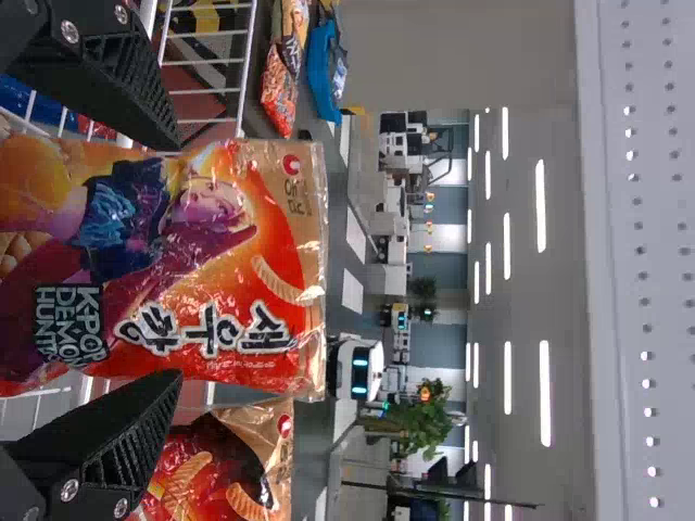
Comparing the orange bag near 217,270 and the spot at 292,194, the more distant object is the spot at 292,194.
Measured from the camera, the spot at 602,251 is 0.267m away.
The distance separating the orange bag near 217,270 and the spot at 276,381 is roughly 0.073m.
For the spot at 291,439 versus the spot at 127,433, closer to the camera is the spot at 127,433.
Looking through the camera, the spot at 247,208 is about 0.244m away.
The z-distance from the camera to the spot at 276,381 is 0.248m.
